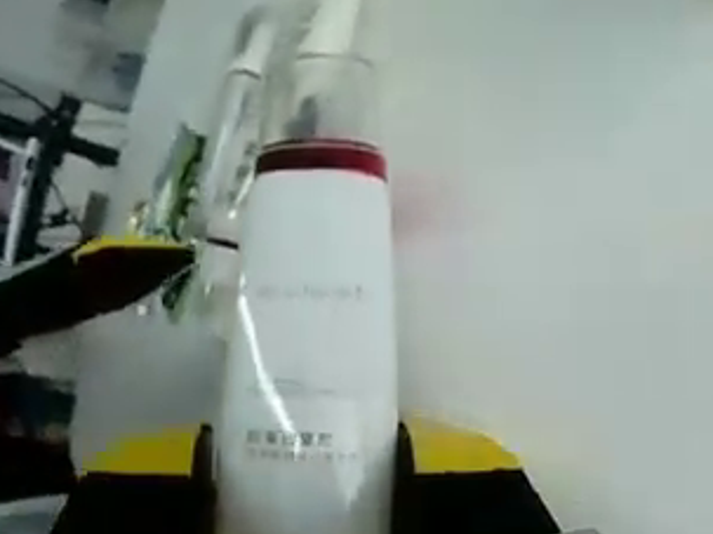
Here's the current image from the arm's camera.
For this image, determine the depth of the point at (692, 135).
A. 0.084 m
B. 0.049 m
A. 0.084 m
What is the true 3D distance from the point at (90, 41) to the point at (107, 83)?
A. 0.068 m
B. 0.232 m
C. 0.430 m
D. 0.125 m
C. 0.430 m
For this image, determine the depth of the point at (288, 450).
A. 0.144 m
B. 0.094 m
B. 0.094 m
What's the distance to the point at (107, 83) from the camera position?
A. 3.601 m
B. 1.702 m
A. 3.601 m
distance camera the point at (424, 172)
A. 0.148 m
B. 0.217 m
A. 0.148 m
Can you estimate how far the point at (455, 276) is from the point at (288, 450)?
A. 0.130 m
B. 0.063 m
C. 0.091 m
B. 0.063 m
